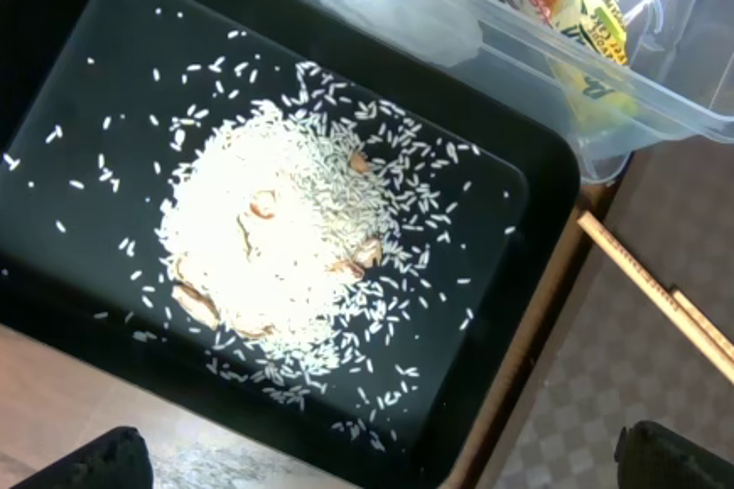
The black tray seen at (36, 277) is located 0.243 m from the end effector's fingertips.
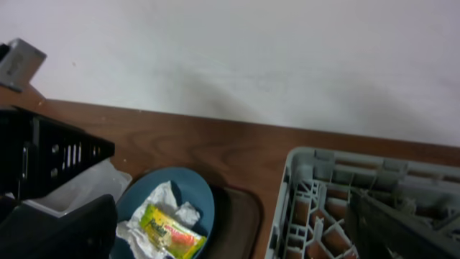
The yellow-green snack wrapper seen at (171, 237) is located 0.366 m from the end effector's fingertips.
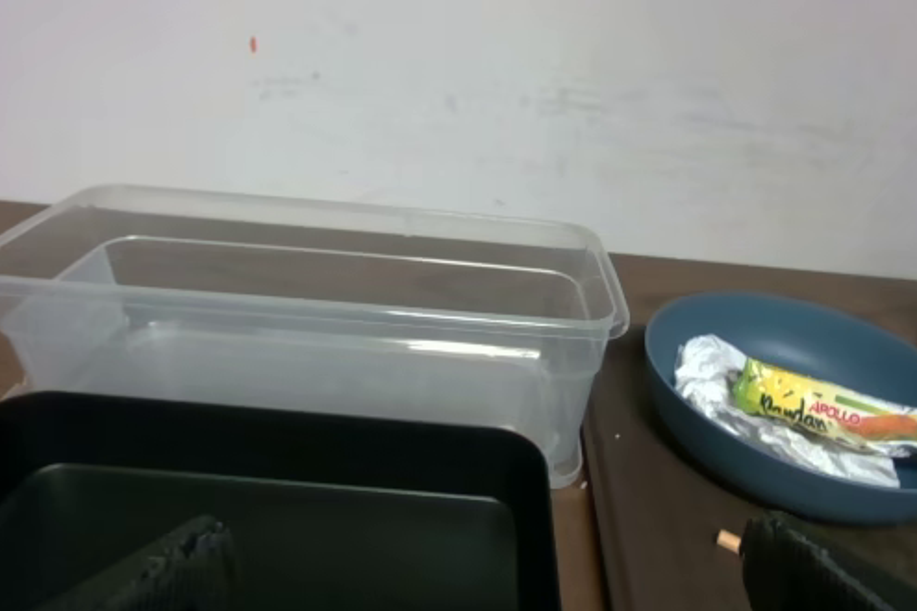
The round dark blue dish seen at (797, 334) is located 0.415 m from the end effector's fingertips.
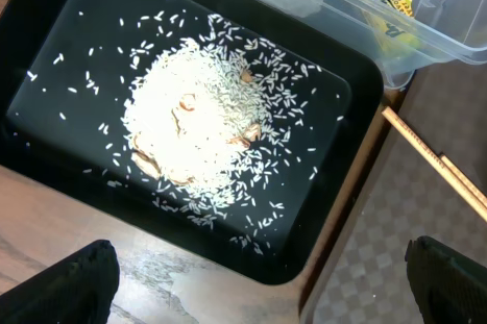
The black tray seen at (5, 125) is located 0.267 m from the end effector's fingertips.
